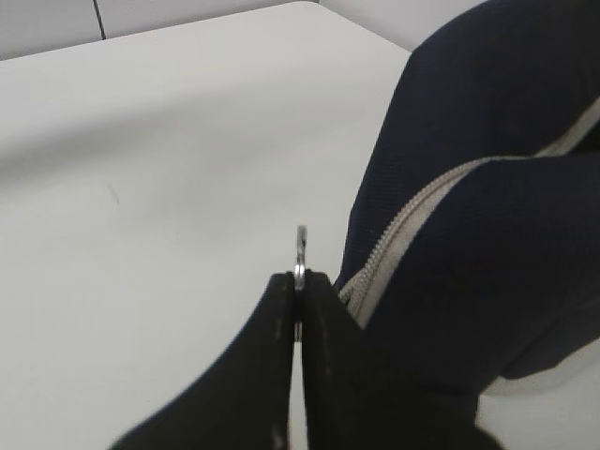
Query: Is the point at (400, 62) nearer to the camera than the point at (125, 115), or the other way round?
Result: The point at (125, 115).
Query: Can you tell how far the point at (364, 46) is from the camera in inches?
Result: 25.0 in.
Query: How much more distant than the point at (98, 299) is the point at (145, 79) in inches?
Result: 9.5 in.
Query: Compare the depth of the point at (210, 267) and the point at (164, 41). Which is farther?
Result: The point at (164, 41).
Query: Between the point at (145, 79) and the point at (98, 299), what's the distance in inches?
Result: 12.9 in.
